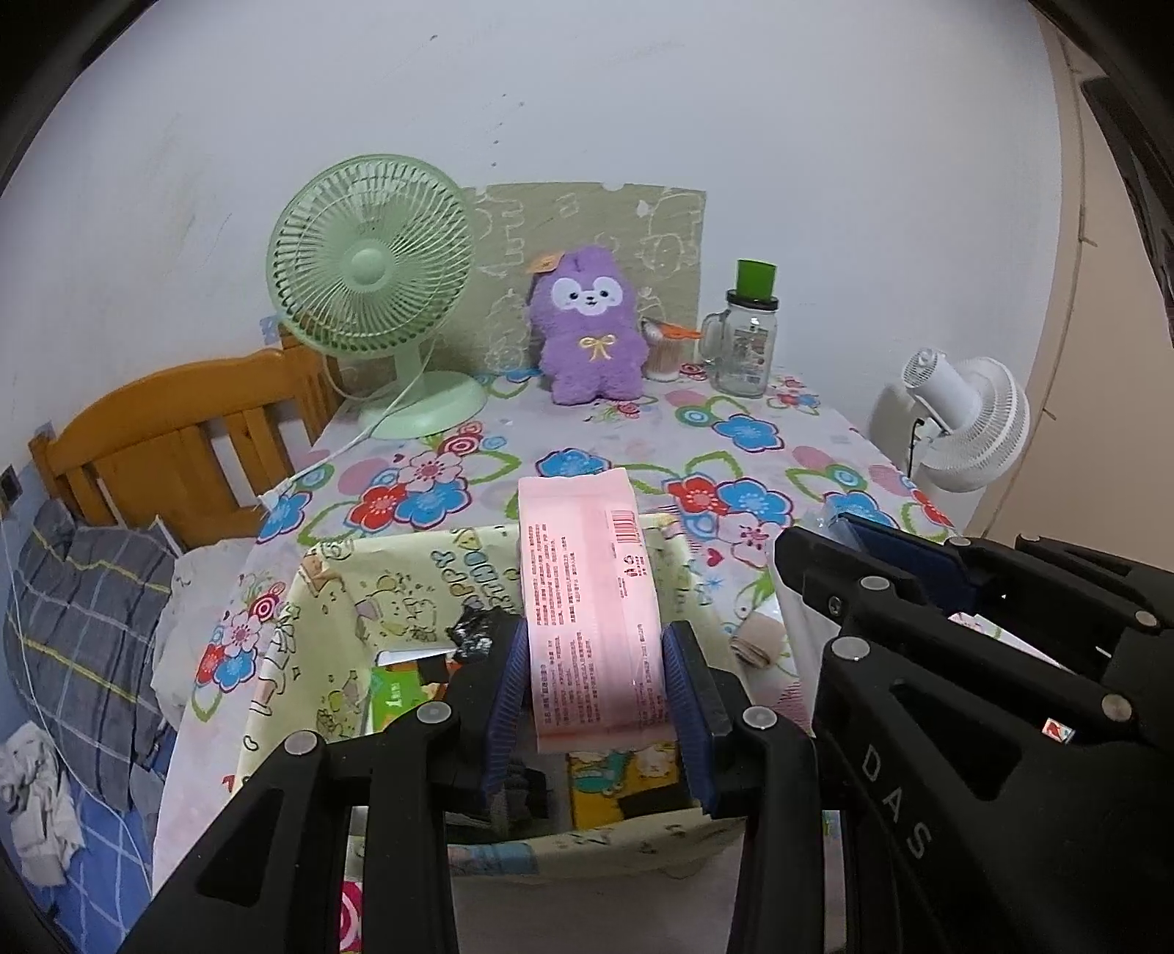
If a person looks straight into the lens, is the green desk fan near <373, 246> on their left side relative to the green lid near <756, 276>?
No
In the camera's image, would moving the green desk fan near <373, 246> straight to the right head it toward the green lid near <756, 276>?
Yes
